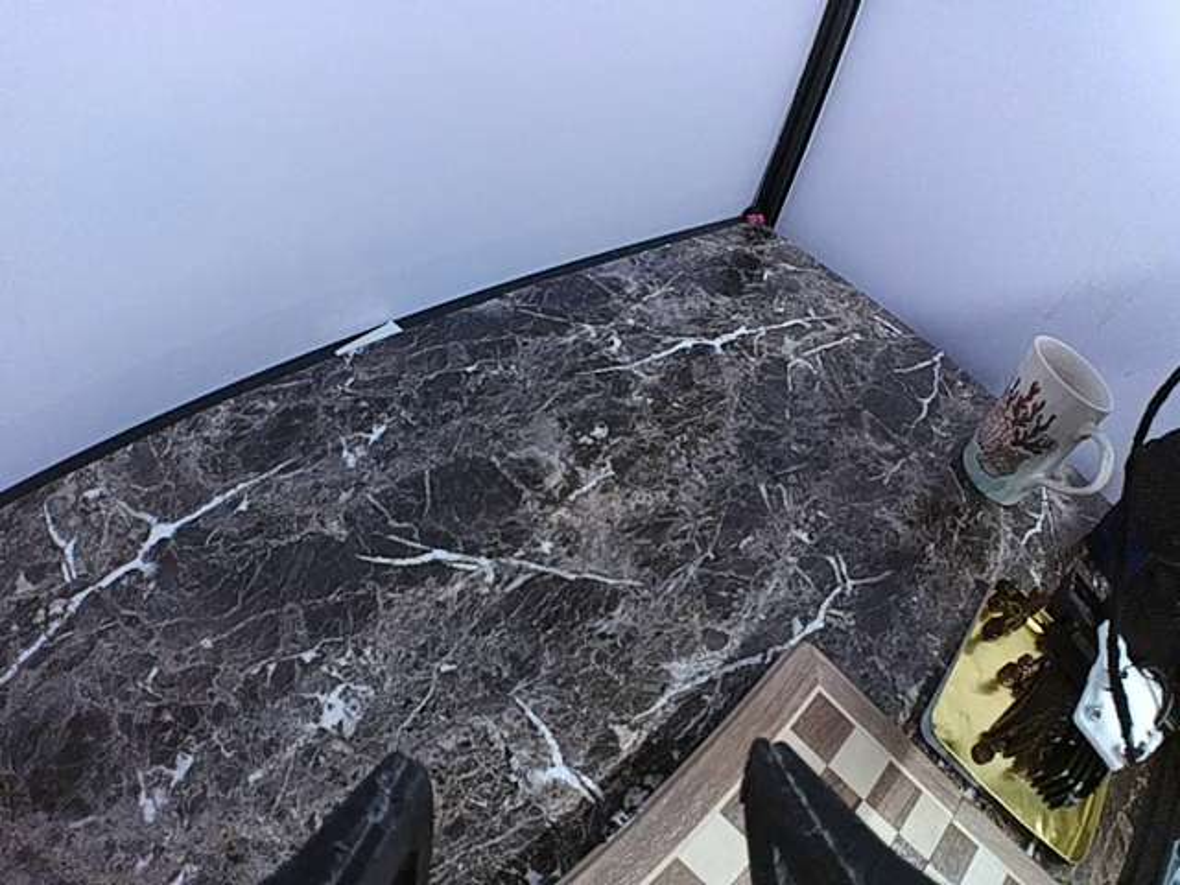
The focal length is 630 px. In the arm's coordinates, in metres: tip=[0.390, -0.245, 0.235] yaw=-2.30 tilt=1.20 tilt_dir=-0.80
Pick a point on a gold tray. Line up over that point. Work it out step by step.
Gold tray: pixel (968, 701)
Where the gripper would land: (496, 881)
Offset right in the picture ~ 0.312 m
Offset up in the picture ~ 0.094 m
Picture right, in the arm's axes = (cos(yaw), sin(yaw)) = (cos(-2.30), sin(-2.30)) = (-0.666, -0.746)
Picture up, in the arm's axes = (-sin(yaw), cos(yaw)) = (0.746, -0.666)
Move = offset right * picture right + offset up * picture up = 0.312 * (-0.666, -0.746) + 0.094 * (0.746, -0.666) = (-0.138, -0.295) m
New position = tip + move = (0.390, -0.245) + (-0.138, -0.295) = (0.252, -0.540) m
Length of the move = sqrt((-0.138)**2 + (-0.295)**2) = 0.326 m
Lined up to begin with (within 0.02 m)? 0.326 >= 0.02, so no
